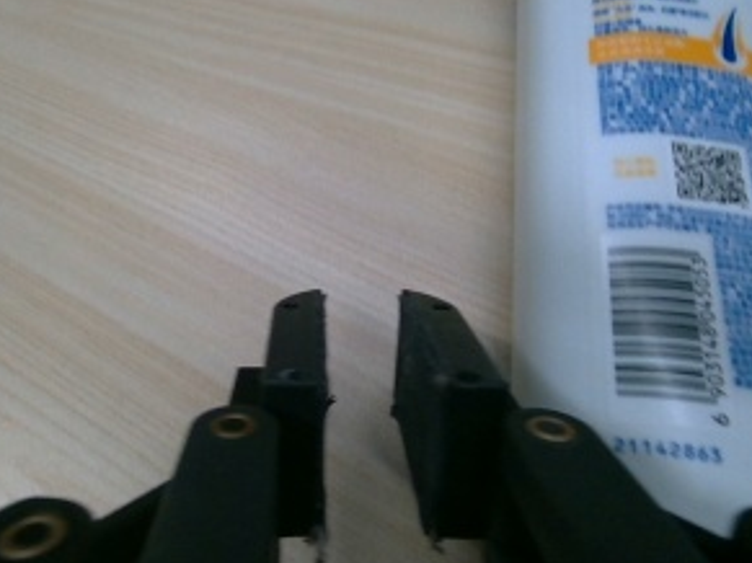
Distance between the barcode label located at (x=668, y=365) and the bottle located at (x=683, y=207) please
Roughly 0.028 m

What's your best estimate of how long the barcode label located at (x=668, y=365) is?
Roughly 0.025 m

